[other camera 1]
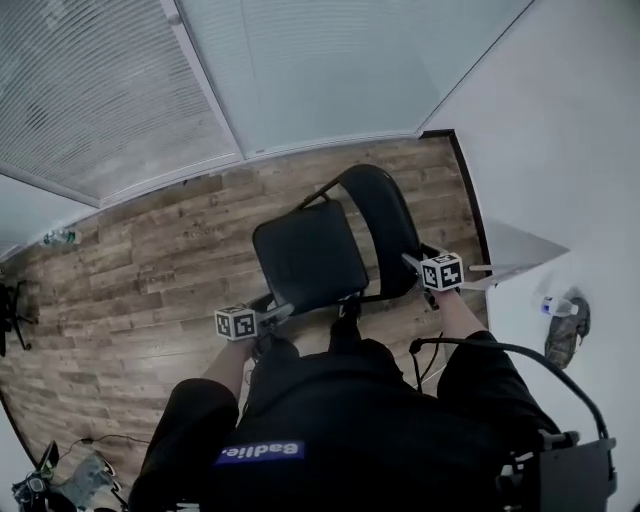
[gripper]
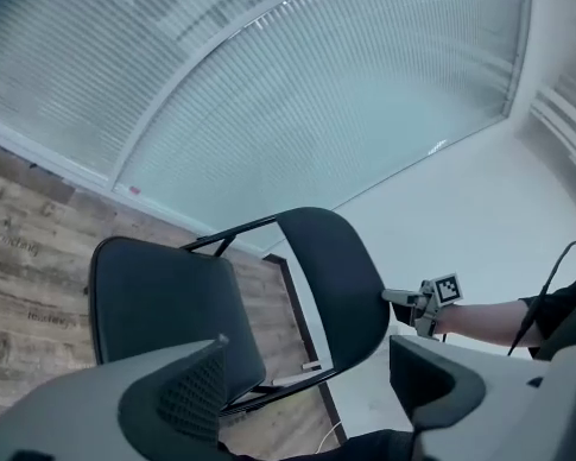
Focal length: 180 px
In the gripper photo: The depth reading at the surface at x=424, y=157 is 103cm.
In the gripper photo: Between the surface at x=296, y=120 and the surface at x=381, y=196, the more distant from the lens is the surface at x=381, y=196.
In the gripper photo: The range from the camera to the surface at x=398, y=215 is 107cm.
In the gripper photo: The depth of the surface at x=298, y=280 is 161cm.
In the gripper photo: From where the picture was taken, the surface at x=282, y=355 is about 113cm away.
